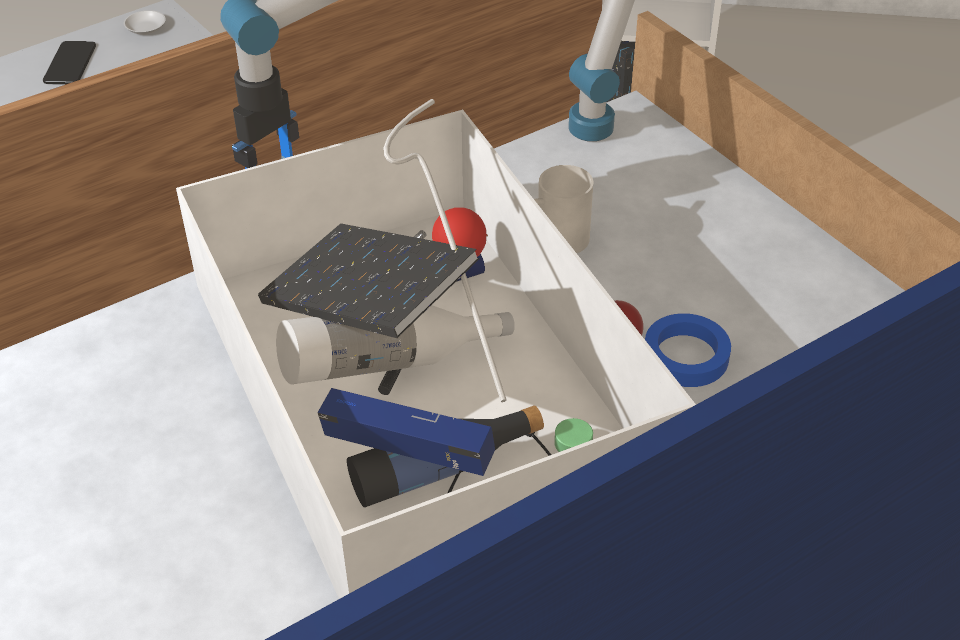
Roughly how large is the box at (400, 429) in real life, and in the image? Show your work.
Physical size ≈ 20.4 cm
Endpoints: (319, 409), (493, 453)
Size in the image = √((493 − 319)² + (453 − 409)²) = 179 px
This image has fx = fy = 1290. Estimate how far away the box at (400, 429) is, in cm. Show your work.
Distance = focal length × physical size / size in the image = 1290 × 20.4 / 179 = 147.0 cm
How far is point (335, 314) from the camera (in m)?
1.490
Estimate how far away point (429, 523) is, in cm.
129.3
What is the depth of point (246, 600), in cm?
139.3
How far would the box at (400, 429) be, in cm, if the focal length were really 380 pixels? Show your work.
Distance = focal length × physical size / size in the image = 380 × 20.4 / 179 = 43.3 cm
